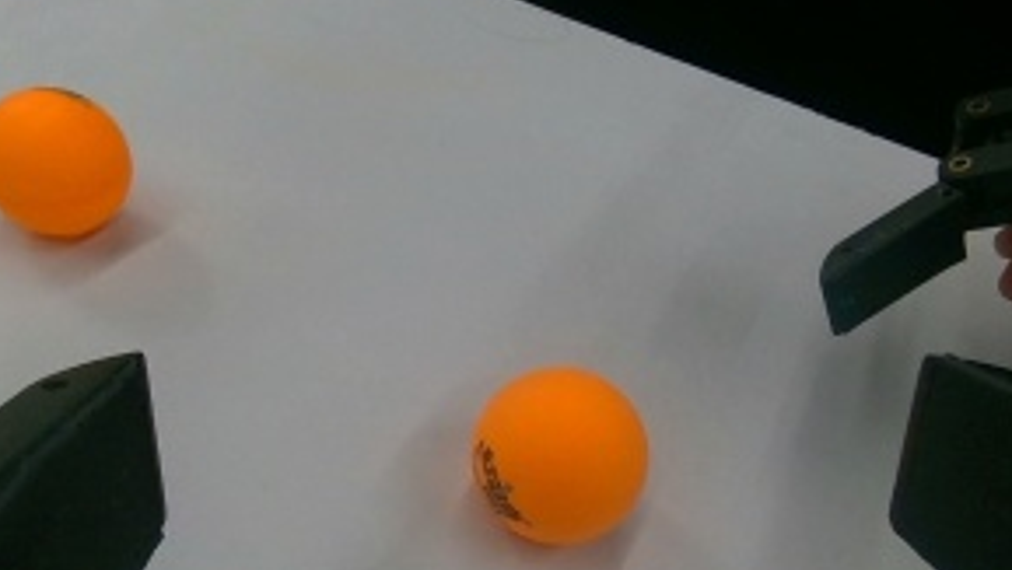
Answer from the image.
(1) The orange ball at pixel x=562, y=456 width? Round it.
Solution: approx. 4 centimetres
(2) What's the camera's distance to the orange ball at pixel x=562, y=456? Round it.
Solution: approx. 16 centimetres
